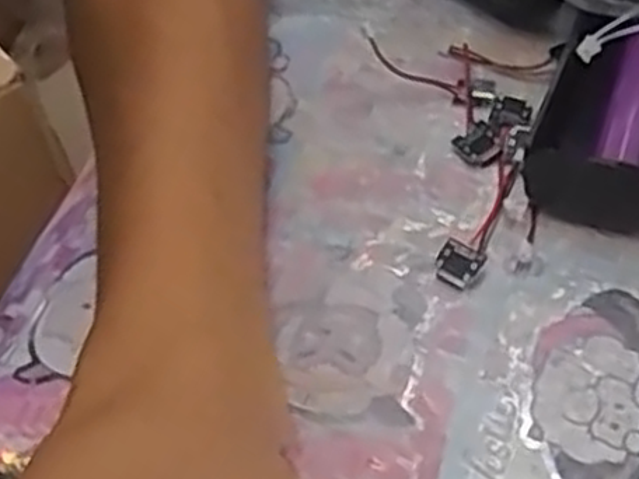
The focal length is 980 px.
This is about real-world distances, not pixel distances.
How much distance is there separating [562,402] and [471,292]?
0.135 feet

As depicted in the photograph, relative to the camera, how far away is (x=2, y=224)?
37.85 inches

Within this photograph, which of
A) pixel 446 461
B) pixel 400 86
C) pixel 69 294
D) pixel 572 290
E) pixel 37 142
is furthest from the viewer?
pixel 37 142

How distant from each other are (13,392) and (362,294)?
97 millimetres

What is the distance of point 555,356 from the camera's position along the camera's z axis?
0.25m

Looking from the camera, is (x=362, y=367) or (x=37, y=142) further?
(x=37, y=142)

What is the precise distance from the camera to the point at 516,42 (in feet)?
1.10

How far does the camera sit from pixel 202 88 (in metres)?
0.27

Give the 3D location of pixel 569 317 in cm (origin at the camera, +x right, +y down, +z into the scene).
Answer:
(6.8, 2.1, 26.2)

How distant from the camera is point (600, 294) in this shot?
0.869 ft

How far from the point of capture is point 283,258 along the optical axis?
0.29m

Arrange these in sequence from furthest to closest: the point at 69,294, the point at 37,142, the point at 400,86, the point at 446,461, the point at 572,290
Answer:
the point at 37,142 → the point at 400,86 → the point at 69,294 → the point at 572,290 → the point at 446,461

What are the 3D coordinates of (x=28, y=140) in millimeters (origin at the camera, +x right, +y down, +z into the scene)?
(-273, -94, 948)

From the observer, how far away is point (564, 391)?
246 millimetres

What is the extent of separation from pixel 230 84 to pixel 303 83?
0.190 ft

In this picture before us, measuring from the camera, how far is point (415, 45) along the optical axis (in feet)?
1.12

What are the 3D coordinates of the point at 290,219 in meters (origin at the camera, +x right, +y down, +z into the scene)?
(-0.008, -0.006, 0.295)

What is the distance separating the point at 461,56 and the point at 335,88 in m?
0.04

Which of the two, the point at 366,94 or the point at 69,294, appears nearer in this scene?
the point at 69,294

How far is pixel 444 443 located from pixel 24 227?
30.78 inches

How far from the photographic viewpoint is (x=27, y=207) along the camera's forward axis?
95.5cm

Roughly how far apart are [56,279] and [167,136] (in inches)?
3.06
